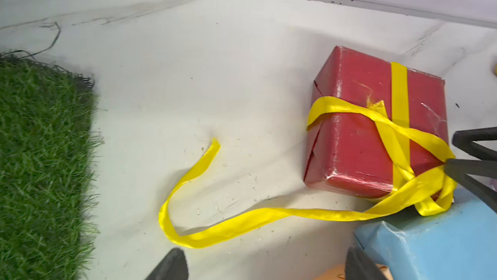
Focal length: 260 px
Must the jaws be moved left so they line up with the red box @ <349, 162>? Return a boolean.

False

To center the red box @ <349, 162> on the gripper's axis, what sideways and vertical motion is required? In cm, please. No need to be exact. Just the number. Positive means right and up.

(7, -5)

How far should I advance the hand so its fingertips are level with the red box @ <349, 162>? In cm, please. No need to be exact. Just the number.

13

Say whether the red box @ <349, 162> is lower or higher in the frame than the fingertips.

Higher

